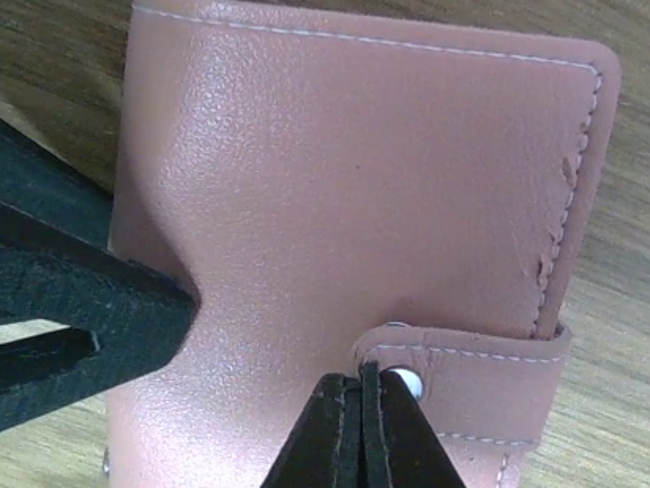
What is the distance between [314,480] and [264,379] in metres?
0.049

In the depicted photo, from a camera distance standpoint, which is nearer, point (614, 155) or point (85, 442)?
point (614, 155)

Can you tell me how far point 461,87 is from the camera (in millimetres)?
88

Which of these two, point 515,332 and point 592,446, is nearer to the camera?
point 515,332

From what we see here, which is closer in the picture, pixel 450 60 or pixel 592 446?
pixel 450 60

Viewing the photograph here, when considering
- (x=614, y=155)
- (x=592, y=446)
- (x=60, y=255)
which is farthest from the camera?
(x=592, y=446)

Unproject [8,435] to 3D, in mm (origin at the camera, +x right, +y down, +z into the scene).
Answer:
(-69, 42, 142)

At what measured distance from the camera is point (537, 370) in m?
0.102

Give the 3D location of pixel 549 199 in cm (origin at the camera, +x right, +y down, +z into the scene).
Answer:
(3.4, -0.7, 9.2)

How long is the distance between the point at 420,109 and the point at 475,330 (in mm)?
37

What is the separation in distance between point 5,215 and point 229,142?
0.107ft

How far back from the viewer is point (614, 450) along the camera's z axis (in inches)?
5.15

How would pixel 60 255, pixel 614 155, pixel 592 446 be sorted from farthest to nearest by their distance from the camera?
pixel 592 446 → pixel 614 155 → pixel 60 255

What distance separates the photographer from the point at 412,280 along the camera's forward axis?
0.100 meters

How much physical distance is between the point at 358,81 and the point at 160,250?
4.4cm

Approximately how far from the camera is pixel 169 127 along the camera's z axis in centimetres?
9.7

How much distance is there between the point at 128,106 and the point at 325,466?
65 mm

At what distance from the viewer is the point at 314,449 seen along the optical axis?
0.069 m

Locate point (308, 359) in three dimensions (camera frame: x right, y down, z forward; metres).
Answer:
(-0.003, 0.019, 0.108)

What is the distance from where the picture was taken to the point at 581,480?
0.134 m

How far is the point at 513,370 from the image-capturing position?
0.334 ft

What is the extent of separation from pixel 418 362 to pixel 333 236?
0.082ft

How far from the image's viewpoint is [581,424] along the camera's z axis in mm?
129
